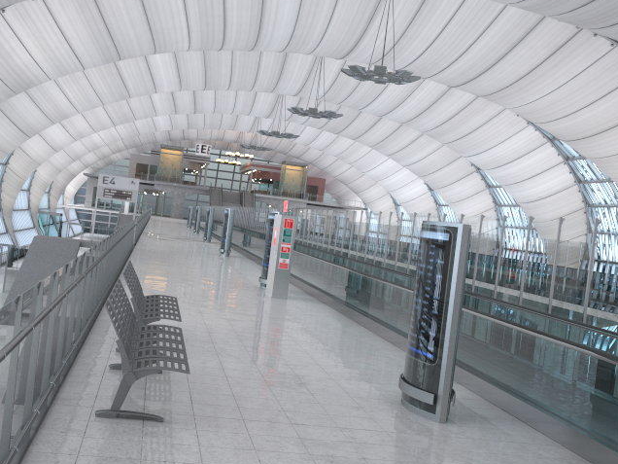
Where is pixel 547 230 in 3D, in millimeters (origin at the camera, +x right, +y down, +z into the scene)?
(3380, -29, 12270)

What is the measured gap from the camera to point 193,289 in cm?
1845

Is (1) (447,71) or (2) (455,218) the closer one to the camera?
(2) (455,218)

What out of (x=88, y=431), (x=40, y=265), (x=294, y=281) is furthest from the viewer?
(x=40, y=265)

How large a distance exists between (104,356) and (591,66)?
4325 centimetres

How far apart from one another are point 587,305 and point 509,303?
1723 millimetres

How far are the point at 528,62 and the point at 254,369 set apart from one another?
42.0 metres

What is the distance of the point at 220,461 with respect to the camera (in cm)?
600

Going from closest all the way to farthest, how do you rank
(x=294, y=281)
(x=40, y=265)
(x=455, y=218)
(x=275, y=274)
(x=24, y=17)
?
(x=455, y=218) < (x=275, y=274) < (x=294, y=281) < (x=40, y=265) < (x=24, y=17)

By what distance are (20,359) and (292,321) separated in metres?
9.28

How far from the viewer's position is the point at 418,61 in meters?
50.6

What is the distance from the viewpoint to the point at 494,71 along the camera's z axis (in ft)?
163

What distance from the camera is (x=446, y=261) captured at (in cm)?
822

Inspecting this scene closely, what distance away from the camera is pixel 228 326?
13154 mm

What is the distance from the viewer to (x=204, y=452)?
6165mm

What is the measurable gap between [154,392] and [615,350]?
514 cm

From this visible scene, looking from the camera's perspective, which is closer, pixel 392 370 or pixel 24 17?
pixel 392 370

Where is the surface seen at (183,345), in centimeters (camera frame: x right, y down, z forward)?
(-116, 105, 795)

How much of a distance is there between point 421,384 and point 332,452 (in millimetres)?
1990

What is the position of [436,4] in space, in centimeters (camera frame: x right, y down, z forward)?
(666, -1186, 4489)

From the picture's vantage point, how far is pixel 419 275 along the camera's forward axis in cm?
867

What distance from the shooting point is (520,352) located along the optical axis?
916cm

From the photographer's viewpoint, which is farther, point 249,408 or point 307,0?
point 307,0
